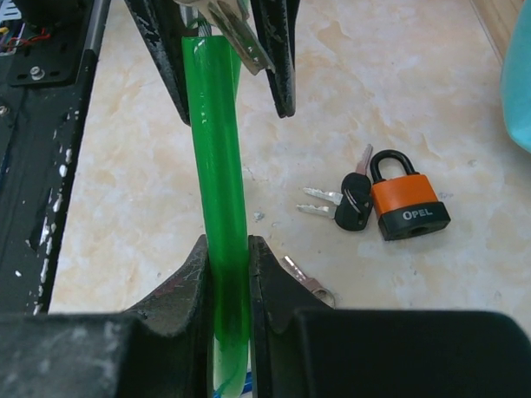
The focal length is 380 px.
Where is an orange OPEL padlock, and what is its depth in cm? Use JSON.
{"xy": [409, 207], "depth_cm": 26.5}
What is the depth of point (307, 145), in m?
0.322
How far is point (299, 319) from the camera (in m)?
0.041
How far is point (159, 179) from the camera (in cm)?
32.5
